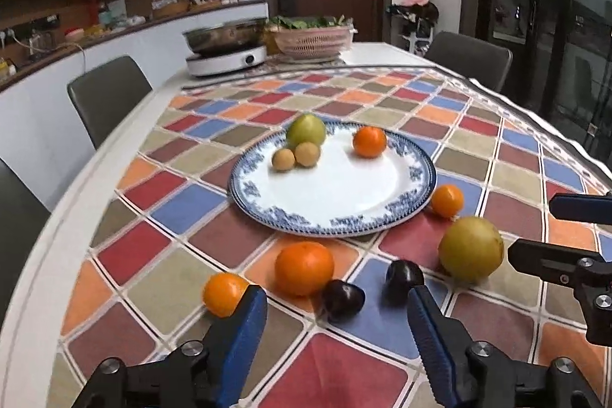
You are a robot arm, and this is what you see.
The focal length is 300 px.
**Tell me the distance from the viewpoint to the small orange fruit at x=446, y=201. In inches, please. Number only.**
10.2

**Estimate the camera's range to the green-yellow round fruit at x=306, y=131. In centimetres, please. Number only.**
33.4

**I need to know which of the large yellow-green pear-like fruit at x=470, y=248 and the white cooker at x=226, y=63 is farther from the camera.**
white cooker

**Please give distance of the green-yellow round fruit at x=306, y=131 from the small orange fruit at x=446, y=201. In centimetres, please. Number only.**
17.5

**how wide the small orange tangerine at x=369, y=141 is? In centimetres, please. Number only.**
4.1

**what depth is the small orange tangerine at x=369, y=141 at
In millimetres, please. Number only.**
336

